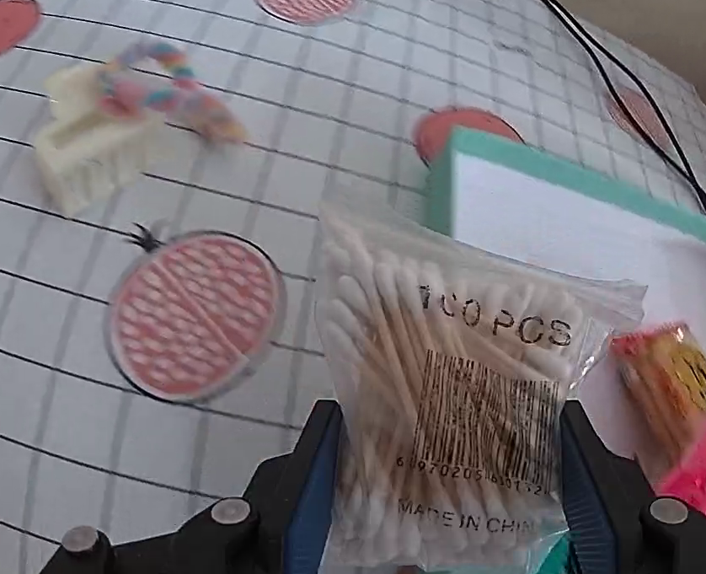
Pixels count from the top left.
Determine whether point (431, 273) or point (18, 233) is closer to the camera.
point (431, 273)
Say the depth of point (655, 210). Roughly is fine.
about 255 mm
Estimate depth: point (327, 59). Roughly is fine.
about 264 mm
How far does the camera sit from point (331, 28)? Roughly is fine.
about 276 mm
What's the camera's distance to point (235, 170)? Roughly is fine.
about 218 mm
